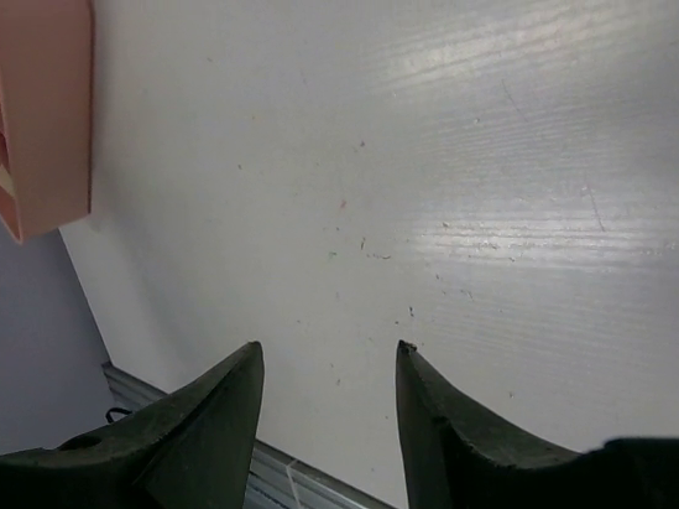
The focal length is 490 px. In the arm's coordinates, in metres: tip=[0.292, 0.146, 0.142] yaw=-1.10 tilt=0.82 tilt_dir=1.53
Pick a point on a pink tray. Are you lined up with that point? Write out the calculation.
Pink tray: pixel (15, 56)
Going straight down, the gripper lands at: (525, 235)
Error right in the picture ≈ -0.429 m
Error up in the picture ≈ 0.068 m
Picture right, in the arm's axes = (cos(yaw), sin(yaw)) = (cos(-1.10), sin(-1.10)) = (0.454, -0.891)
Picture up, in the arm's axes = (-sin(yaw), cos(yaw)) = (0.891, 0.454)
Move = error right × picture right + error up × picture up = -0.429 × (0.454, -0.891) + 0.068 × (0.891, 0.454) = (-0.134, 0.413) m
New position = tip + move = (0.292, 0.146) + (-0.134, 0.413) = (0.158, 0.559) m
Length of the move = √((-0.134)² + 0.413²) = 0.434 m
Lined up (within 0.02 m)? 0.434 ≥ 0.02, so no
